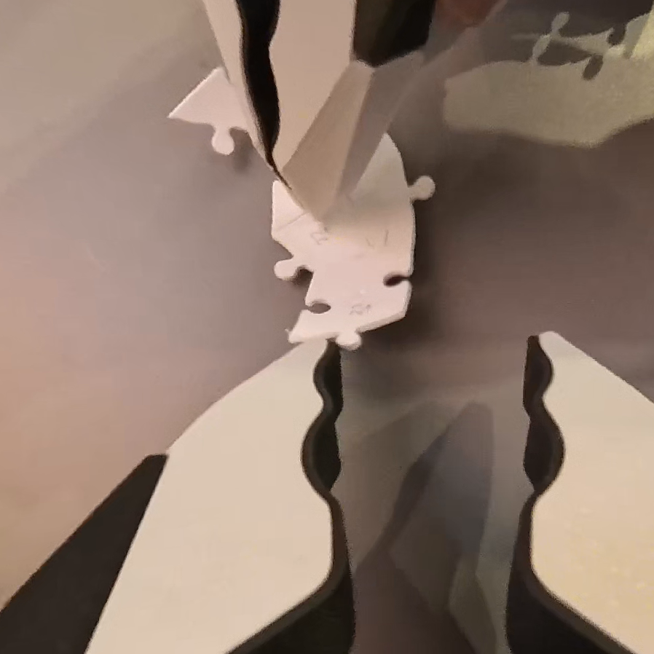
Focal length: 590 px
* **further back: pixel (372, 456) or pixel (577, 22):** pixel (577, 22)
* **depth order pixel (308, 333) vs pixel (193, 200) - farther:** pixel (193, 200)
* **pixel (35, 298) z distance from camera (cm):** 16.7
* **Euclidean distance pixel (438, 401) to pixel (485, 183) (cm):** 6.4
* **distance camera to pixel (438, 401) (cm):** 15.3
